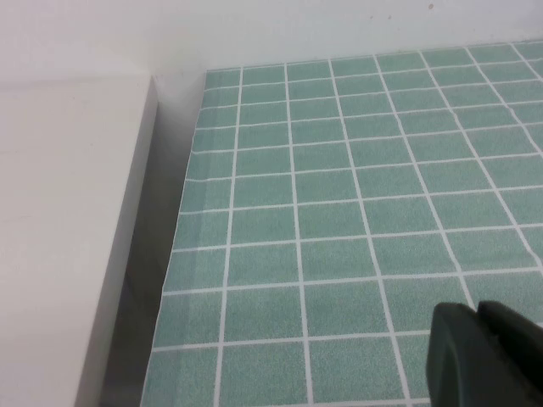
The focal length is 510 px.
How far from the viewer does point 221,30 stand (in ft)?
1.75

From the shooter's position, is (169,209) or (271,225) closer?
(271,225)

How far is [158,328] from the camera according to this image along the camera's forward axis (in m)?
0.31

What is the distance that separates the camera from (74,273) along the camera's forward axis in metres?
0.33

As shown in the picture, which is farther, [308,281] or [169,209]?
[169,209]

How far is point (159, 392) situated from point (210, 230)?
13.0 centimetres

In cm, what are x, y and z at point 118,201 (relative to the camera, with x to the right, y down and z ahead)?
(-11.6, -0.5, 38.6)

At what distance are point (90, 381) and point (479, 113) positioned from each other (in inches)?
14.90

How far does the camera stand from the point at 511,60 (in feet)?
1.75

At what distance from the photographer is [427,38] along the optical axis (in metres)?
0.55

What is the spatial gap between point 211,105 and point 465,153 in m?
0.25

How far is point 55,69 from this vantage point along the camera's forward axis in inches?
21.73

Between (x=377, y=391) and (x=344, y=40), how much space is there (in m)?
0.40

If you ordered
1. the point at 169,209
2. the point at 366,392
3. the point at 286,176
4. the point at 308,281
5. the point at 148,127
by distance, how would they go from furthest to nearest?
the point at 169,209, the point at 148,127, the point at 286,176, the point at 308,281, the point at 366,392

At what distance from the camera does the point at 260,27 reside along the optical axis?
0.54 metres

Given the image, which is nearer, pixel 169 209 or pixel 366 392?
pixel 366 392

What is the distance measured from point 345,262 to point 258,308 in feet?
0.22

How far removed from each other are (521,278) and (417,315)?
0.229ft

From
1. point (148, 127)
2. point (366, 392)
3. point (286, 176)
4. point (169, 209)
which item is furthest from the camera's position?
point (169, 209)

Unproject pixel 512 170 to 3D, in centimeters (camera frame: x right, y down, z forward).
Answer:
(18.0, -2.9, 39.3)

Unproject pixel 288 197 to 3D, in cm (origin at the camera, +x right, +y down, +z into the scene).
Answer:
(1.1, -0.9, 39.5)

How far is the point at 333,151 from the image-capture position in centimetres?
43.7

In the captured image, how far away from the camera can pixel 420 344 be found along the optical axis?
11.05 inches
